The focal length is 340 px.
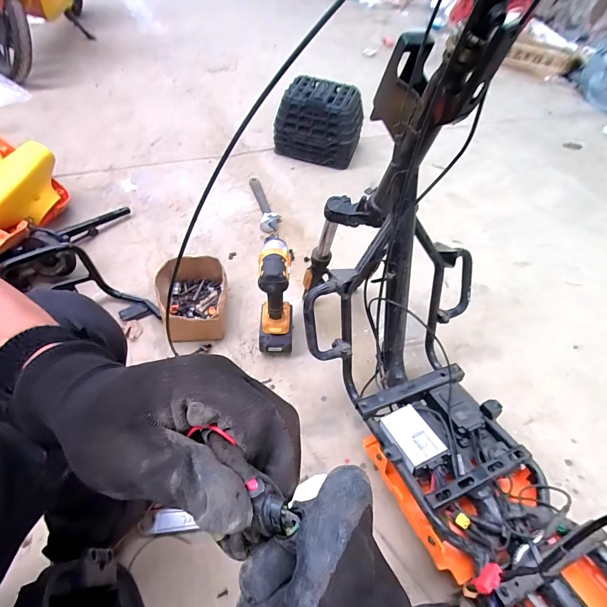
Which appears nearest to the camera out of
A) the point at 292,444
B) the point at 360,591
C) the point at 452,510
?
the point at 360,591

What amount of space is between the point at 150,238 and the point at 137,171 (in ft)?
1.256

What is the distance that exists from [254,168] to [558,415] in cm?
119.2

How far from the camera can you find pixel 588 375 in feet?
2.751

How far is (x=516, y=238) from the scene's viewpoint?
1.144m

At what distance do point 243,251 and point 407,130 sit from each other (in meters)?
0.651

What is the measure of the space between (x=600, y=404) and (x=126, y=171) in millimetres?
1581

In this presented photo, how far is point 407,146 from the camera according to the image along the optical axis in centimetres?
47.4

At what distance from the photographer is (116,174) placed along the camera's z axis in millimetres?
1271

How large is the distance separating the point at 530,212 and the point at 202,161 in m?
1.229

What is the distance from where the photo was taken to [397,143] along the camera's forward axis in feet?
1.277

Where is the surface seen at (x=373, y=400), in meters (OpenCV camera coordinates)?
(0.129, 0.179, 0.636)

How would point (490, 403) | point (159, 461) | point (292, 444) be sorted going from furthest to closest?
point (490, 403) → point (292, 444) → point (159, 461)

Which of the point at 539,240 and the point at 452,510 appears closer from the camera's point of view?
the point at 452,510

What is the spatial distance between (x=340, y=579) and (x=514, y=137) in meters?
1.981

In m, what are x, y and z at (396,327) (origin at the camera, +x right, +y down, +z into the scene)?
(0.172, 0.045, 0.641)

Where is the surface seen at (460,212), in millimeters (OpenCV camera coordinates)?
(554, -322, 1215)

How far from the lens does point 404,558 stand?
1.974 ft

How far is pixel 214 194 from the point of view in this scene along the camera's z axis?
1.190 meters

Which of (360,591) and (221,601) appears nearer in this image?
(360,591)

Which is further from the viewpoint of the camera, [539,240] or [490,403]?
[539,240]

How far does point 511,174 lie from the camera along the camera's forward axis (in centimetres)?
139.7

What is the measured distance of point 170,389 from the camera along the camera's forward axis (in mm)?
164
